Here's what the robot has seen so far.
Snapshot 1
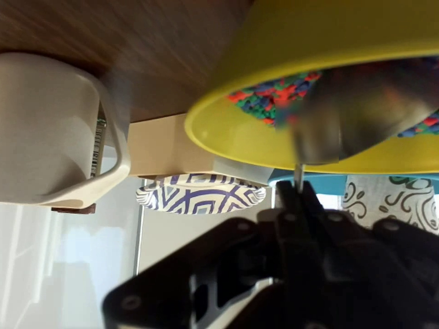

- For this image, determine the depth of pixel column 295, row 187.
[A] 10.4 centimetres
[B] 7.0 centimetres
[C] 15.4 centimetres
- [C] 15.4 centimetres
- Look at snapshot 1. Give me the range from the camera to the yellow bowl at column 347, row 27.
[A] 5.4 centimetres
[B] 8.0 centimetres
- [B] 8.0 centimetres
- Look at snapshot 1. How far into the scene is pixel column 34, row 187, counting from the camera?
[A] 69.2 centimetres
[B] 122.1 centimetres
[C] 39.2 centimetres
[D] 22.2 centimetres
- [D] 22.2 centimetres
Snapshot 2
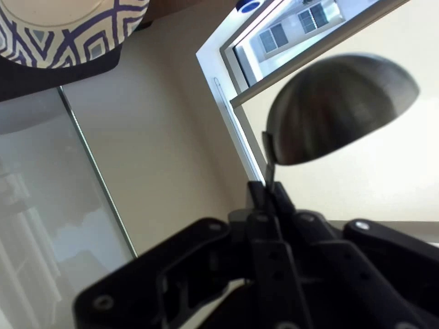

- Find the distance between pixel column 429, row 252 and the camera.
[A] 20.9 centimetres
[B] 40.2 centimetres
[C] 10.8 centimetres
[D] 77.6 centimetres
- [C] 10.8 centimetres
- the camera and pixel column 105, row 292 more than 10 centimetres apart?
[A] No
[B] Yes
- [A] No
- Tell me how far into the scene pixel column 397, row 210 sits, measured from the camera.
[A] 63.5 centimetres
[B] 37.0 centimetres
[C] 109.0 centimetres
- [C] 109.0 centimetres
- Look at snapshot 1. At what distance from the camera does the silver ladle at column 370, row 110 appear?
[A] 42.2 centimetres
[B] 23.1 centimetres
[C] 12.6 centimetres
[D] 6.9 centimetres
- [C] 12.6 centimetres
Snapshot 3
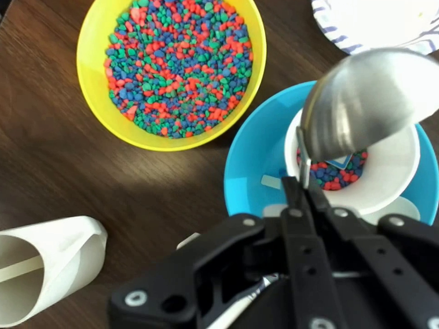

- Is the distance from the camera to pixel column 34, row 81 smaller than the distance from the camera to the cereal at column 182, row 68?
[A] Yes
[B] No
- [B] No
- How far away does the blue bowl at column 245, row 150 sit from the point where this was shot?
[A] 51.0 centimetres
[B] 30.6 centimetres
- [B] 30.6 centimetres
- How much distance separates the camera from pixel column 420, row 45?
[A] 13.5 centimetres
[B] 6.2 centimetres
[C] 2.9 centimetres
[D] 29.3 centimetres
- [D] 29.3 centimetres
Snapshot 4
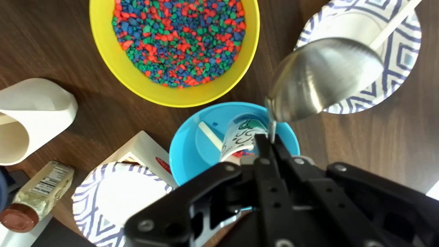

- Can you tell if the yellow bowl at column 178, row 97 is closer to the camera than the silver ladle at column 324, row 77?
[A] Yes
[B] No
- [B] No
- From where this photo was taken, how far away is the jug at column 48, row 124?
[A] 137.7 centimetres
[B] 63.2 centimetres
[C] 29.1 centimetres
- [C] 29.1 centimetres
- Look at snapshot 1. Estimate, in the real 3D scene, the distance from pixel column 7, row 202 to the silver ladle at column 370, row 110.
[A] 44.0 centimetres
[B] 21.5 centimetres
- [B] 21.5 centimetres
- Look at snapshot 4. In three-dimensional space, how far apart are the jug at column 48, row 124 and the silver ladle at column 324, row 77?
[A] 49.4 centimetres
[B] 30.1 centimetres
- [B] 30.1 centimetres
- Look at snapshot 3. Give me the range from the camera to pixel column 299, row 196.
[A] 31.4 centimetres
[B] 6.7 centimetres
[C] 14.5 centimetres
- [C] 14.5 centimetres
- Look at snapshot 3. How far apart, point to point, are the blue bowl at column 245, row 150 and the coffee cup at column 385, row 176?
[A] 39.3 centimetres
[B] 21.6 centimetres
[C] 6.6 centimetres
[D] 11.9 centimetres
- [D] 11.9 centimetres
